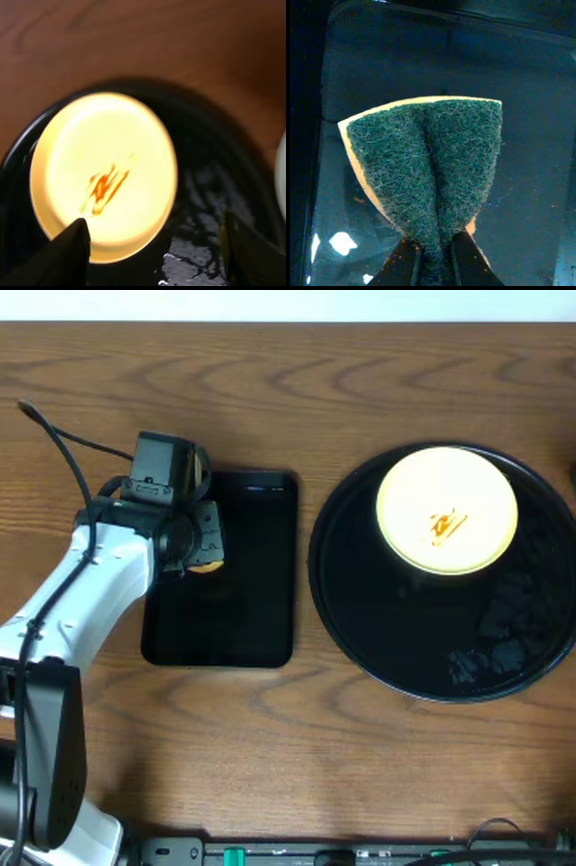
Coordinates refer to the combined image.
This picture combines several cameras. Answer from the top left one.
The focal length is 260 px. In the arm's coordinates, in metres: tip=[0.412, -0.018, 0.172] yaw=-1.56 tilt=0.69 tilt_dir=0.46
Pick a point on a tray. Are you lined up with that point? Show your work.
Tray: pixel (209, 199)
Going straight down, the gripper lands at: (209, 207)
Gap right in the picture ≈ 0.001 m
Gap up in the picture ≈ 0.008 m
Picture right, in the arm's axes = (cos(yaw), sin(yaw)) = (cos(-1.56), sin(-1.56)) = (0.011, -1.000)
Picture up, in the arm's axes = (-sin(yaw), cos(yaw)) = (1.000, 0.011)
Move = gap right · picture right + gap up · picture up = 0.001 · (0.011, -1.000) + 0.008 · (1.000, 0.011) = (0.008, -0.001) m
Goal = tip + move = (0.412, -0.018) + (0.008, -0.001) = (0.420, -0.019) m
Distance to move = √(0.008² + (-0.001)²) = 0.008 m
Lined up (within 0.02 m)? 0.008 < 0.02, so yes
